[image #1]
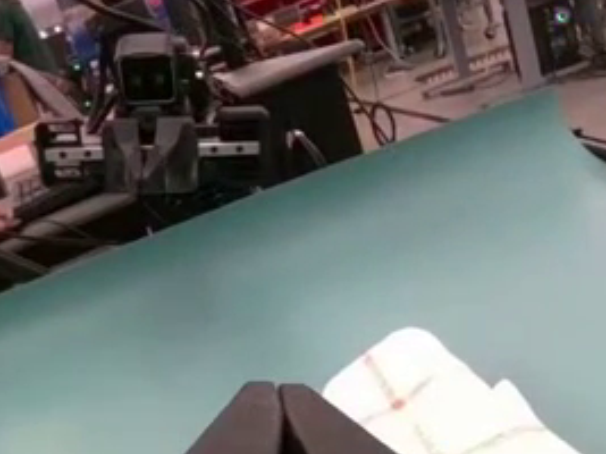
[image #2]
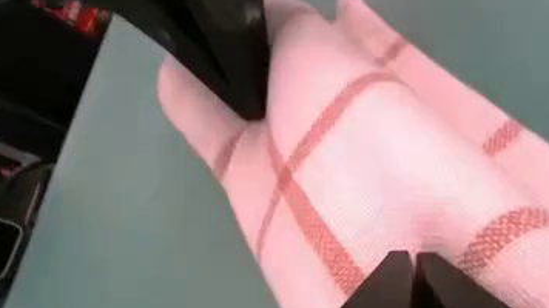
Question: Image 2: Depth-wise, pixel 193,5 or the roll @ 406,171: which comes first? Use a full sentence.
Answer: Of pixel 193,5 and the roll @ 406,171, the shallower in depth is the roll @ 406,171.

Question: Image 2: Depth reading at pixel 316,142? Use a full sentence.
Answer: Judging by eye, pixel 316,142 is 149 mm from the camera.

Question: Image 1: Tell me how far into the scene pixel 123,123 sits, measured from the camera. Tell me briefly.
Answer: The distance from the camera to pixel 123,123 is 568 mm.

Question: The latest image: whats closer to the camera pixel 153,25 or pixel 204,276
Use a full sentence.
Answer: When pixel 153,25 and pixel 204,276 are compared by distance to the camera, the closer is pixel 153,25.

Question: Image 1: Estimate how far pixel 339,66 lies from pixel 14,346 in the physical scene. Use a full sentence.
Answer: Taking depth into account, pixel 14,346 and pixel 339,66 are 967 mm apart.

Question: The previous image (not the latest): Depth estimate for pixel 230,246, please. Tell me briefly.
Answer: The z-distance from the camera to pixel 230,246 is 849 mm.

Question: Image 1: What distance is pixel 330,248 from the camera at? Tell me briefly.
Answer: Pixel 330,248 is at a depth of 766 mm.

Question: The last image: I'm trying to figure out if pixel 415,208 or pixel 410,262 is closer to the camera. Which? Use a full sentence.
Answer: Between pixel 415,208 and pixel 410,262, the lens is nearest to pixel 410,262.

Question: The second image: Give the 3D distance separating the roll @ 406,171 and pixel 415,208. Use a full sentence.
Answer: Taking depth into account, the roll @ 406,171 and pixel 415,208 are 11 mm apart.

